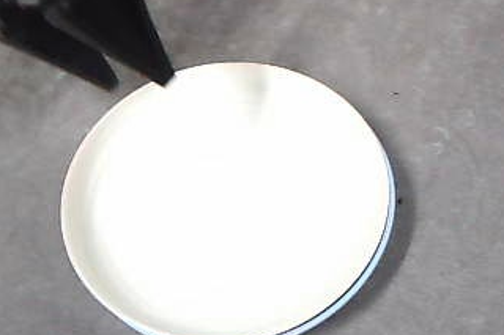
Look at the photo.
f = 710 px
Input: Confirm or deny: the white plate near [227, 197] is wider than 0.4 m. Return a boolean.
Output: False
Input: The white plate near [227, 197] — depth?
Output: 18.4 in
